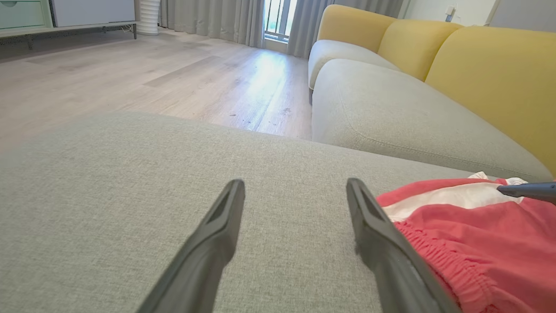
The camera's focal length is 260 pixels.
How far does the camera sit from the surface at (87, 233)?
a. 0.05 m b. 0.10 m c. 0.19 m d. 0.37 m
Answer: c
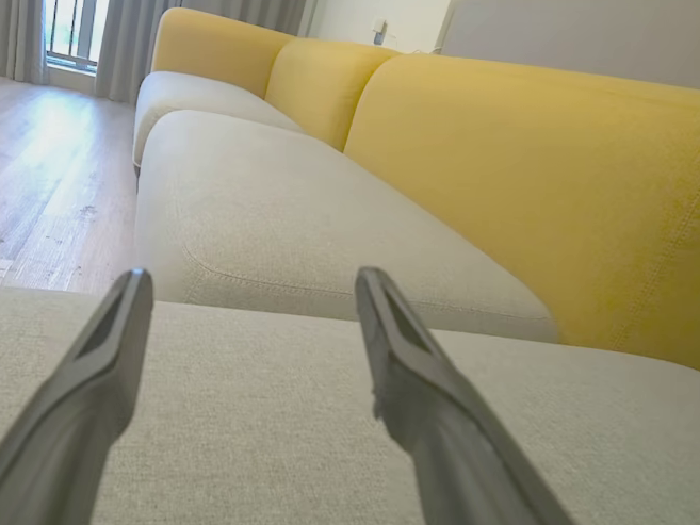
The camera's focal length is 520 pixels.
How far does the camera sit from the surface at (7, 258)?
a. 1.82 m b. 0.61 m c. 0.35 m d. 1.05 m
Answer: d
